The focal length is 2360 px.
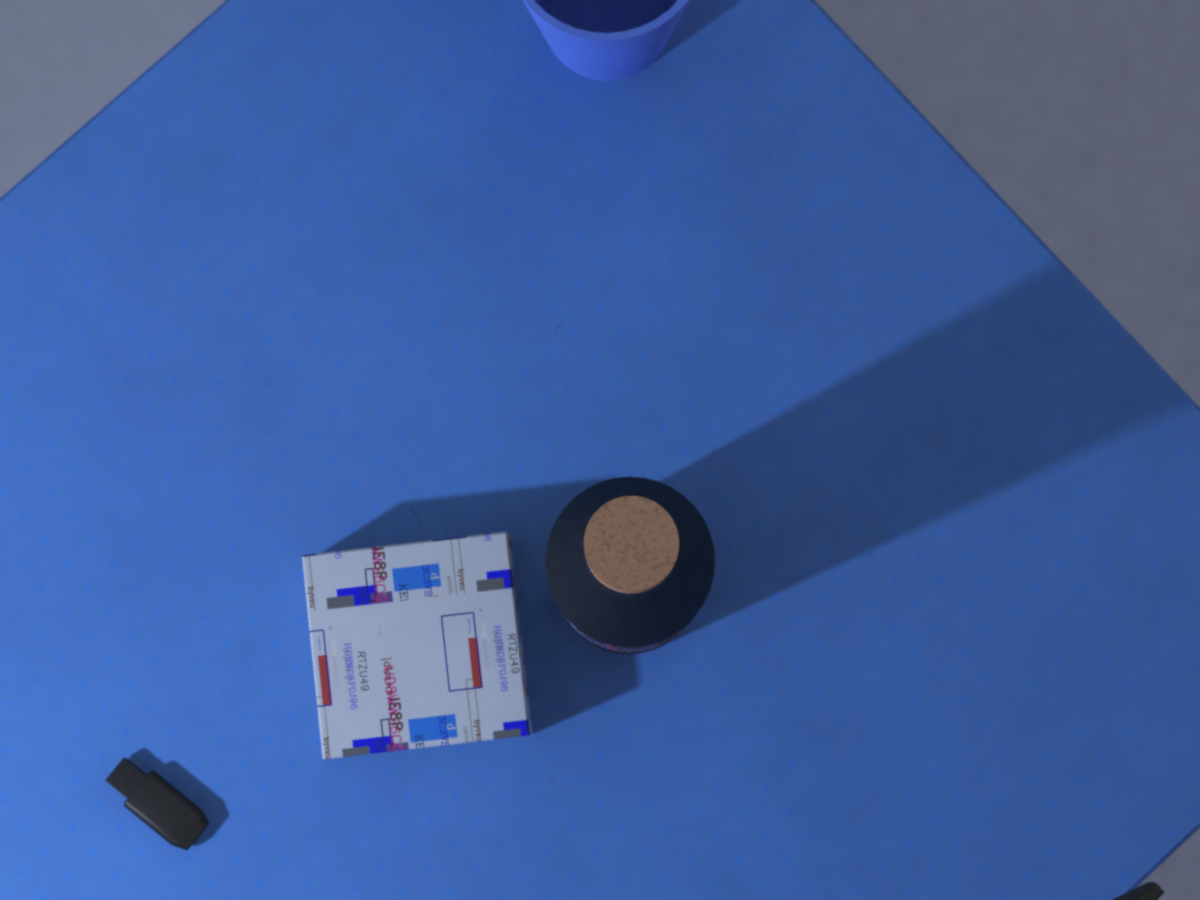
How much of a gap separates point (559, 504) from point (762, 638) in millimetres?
100

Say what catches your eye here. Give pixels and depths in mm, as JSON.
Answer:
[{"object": "box", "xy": [416, 645], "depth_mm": 943}, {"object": "USB stick", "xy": [159, 804], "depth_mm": 956}]

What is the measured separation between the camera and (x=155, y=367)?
0.983 metres

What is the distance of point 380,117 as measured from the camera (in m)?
0.993

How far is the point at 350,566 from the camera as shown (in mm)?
946

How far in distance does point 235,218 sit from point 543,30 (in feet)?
0.518

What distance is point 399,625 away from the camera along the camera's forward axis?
944 mm

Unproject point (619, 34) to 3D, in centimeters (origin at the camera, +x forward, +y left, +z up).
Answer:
(89.2, -0.7, 15.7)

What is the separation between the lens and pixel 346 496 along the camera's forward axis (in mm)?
977

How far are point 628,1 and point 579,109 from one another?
0.050m

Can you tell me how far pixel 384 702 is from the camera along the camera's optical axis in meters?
0.940

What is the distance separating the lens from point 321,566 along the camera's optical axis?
94.6 cm

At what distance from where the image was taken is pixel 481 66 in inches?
39.19

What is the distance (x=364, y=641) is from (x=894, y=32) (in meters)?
1.067

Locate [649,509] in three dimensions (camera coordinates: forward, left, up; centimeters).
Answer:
(74.3, -1.6, -1.9)

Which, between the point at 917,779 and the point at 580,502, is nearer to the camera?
the point at 580,502

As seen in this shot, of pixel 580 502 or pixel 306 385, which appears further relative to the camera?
pixel 306 385

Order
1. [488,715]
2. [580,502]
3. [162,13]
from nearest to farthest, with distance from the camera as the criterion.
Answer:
[580,502] < [488,715] < [162,13]
